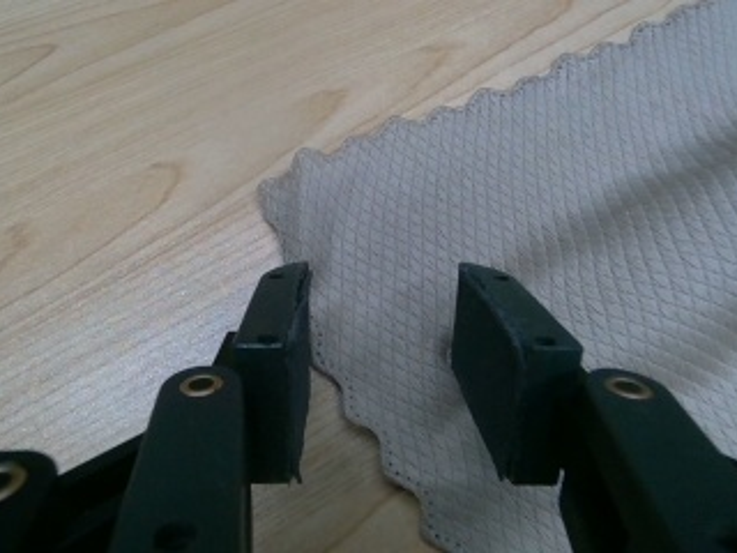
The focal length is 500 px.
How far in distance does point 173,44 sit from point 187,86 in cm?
1.8

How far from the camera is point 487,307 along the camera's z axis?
0.269 ft

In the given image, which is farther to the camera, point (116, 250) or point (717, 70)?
point (717, 70)

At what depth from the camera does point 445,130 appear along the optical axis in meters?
0.138

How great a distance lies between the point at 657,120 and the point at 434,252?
75 mm

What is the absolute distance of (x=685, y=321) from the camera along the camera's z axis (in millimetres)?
118

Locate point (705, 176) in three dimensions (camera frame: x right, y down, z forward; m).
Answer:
(0.087, -0.026, 0.134)

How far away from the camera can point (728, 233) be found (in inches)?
5.00

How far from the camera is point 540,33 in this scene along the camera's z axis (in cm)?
15.5

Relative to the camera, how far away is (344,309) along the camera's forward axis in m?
0.116

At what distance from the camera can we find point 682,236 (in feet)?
0.415

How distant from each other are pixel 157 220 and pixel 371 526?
0.289 feet

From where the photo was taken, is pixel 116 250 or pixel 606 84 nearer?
pixel 116 250

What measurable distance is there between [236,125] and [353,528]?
0.106m

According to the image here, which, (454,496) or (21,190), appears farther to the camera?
(21,190)

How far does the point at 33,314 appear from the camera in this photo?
0.372 feet

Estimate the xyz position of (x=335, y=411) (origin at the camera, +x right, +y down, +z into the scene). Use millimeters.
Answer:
(-7, 29, 107)
